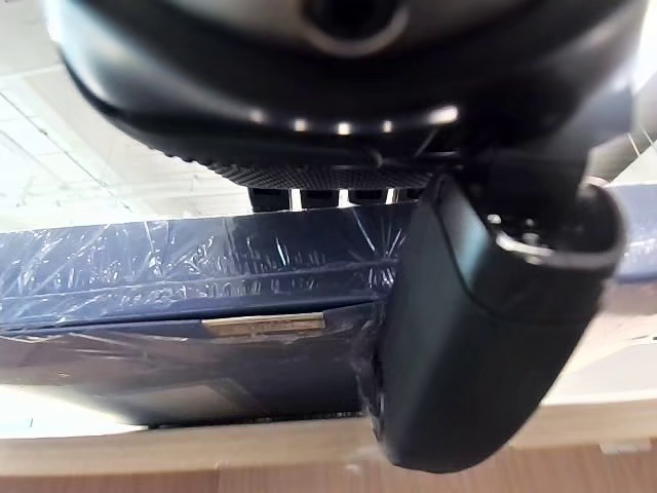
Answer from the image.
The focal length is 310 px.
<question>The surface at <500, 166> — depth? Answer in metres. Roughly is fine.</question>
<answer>0.05</answer>
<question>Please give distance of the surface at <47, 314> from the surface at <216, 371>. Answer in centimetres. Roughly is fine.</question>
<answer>5</answer>
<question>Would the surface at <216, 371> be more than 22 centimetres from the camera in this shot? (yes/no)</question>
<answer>No.</answer>
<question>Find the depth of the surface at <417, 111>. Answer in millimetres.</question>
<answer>47</answer>
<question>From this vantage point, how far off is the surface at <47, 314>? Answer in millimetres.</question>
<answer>77</answer>
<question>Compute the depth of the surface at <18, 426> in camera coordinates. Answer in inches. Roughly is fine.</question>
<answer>6</answer>
